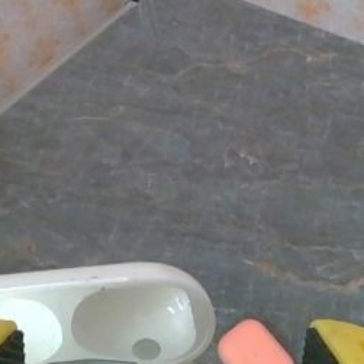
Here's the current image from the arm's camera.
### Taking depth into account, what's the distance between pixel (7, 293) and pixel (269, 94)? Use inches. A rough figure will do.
Approximately 22 in.

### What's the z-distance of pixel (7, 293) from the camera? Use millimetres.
Close to 115 mm.

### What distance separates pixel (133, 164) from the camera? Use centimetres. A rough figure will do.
I'd say 62 cm.

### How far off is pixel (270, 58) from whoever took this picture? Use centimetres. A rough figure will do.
The depth is 68 cm.

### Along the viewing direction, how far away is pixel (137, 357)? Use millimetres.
About 121 mm from the camera.

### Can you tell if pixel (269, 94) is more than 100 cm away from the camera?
No

